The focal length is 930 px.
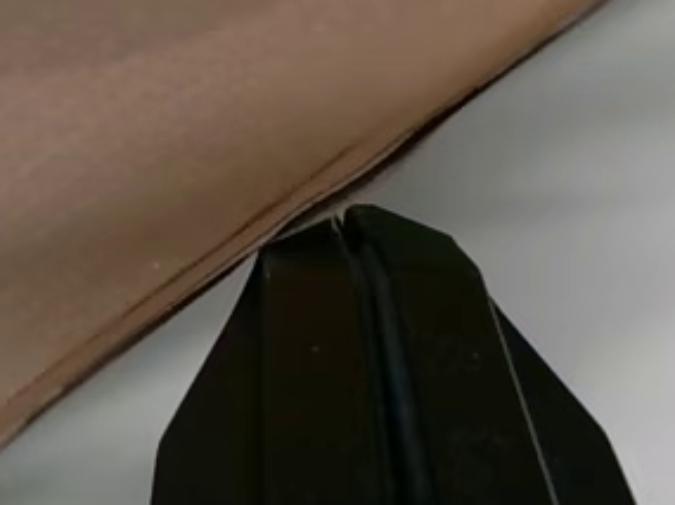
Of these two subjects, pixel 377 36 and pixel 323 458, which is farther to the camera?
pixel 377 36

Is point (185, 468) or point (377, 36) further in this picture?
point (377, 36)

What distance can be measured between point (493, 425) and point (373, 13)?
3.12 inches

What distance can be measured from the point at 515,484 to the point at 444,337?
0.012 meters

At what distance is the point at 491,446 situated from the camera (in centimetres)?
6.5

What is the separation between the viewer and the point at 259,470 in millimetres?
64

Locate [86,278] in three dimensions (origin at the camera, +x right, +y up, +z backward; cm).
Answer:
(-3.5, -0.4, -12.8)

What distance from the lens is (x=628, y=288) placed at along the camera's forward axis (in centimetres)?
14.2

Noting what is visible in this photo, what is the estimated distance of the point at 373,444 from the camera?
0.064 m

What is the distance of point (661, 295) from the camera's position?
0.142 metres

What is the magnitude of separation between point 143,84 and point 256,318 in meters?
0.062

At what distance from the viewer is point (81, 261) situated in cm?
12.7

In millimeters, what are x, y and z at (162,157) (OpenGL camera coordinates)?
(-24, 13, -127)

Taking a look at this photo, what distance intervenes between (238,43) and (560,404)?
3.07 inches

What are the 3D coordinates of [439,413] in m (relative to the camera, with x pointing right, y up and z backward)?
(0.007, -0.011, -0.066)

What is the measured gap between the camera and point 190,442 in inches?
2.59

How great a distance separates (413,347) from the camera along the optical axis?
70mm

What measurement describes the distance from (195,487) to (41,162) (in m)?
0.075

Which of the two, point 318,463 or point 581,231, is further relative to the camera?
point 581,231

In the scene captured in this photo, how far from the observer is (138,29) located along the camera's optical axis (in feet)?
0.418
